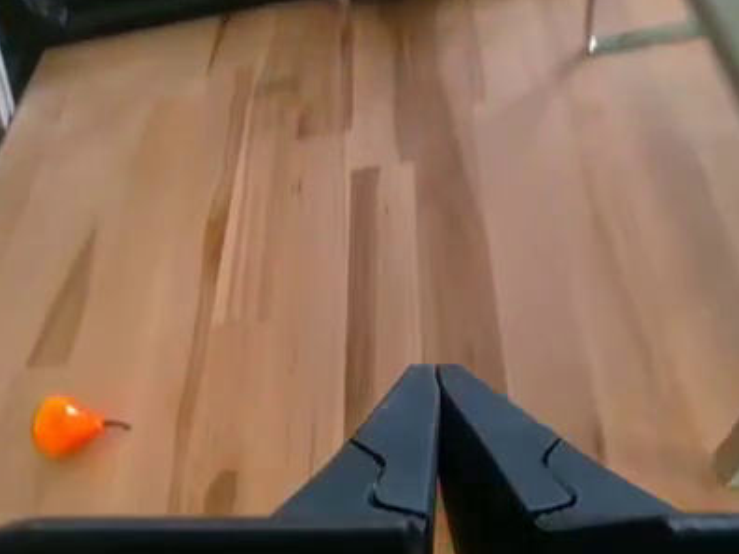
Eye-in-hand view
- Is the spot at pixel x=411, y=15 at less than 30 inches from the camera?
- Yes
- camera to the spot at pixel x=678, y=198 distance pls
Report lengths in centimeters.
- 35.5 centimeters
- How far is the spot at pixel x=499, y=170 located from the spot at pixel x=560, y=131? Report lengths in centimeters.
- 5.2 centimeters
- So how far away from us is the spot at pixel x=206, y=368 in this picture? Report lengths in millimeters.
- 358 millimeters
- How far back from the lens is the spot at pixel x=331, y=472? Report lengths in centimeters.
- 6.5 centimeters
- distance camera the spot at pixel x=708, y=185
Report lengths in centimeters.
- 35.5 centimeters
